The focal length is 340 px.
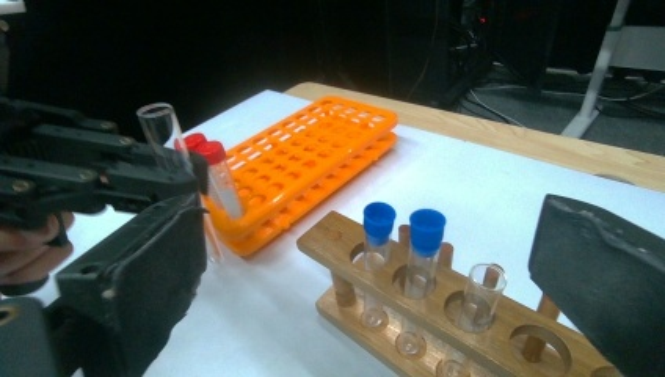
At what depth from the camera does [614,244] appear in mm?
64

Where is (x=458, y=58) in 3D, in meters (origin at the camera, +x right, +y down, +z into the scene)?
(0.643, -0.652, 1.719)

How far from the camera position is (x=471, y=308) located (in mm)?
152

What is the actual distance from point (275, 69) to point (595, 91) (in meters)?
1.340

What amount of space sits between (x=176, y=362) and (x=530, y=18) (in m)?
1.813

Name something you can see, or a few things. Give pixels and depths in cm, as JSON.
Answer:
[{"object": "held tube", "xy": [160, 131], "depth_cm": 15.5}]

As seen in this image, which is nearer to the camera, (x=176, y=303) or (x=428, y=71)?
(x=176, y=303)

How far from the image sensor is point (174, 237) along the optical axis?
6.9cm

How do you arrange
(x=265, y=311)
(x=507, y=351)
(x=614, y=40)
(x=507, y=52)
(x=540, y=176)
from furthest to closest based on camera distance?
(x=507, y=52), (x=614, y=40), (x=540, y=176), (x=265, y=311), (x=507, y=351)

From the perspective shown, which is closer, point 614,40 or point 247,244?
point 247,244

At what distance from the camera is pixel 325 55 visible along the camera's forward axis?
64.28 inches

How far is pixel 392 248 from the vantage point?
19.8 centimetres

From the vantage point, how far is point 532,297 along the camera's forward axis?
251 mm

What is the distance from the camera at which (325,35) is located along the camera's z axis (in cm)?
157.2

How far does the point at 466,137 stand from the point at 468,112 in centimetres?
138.6

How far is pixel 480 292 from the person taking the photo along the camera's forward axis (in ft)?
0.473

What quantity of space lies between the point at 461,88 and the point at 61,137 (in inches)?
72.99

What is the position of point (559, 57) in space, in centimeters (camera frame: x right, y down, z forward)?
(122.4, -70.2, 182.1)
